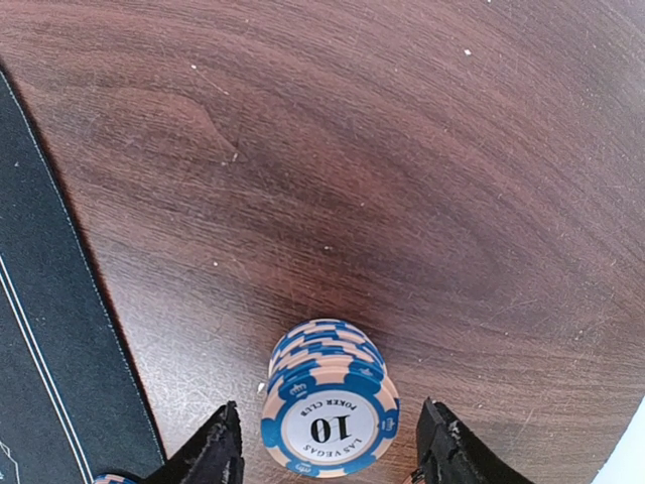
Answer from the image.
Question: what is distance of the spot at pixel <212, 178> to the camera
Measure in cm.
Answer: 11

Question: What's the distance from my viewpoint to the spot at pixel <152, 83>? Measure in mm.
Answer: 103

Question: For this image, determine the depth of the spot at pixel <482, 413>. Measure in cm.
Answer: 13

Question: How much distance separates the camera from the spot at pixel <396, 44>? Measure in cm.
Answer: 11

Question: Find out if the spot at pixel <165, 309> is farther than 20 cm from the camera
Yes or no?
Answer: No

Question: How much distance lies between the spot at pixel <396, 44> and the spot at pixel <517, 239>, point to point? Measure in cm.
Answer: 9

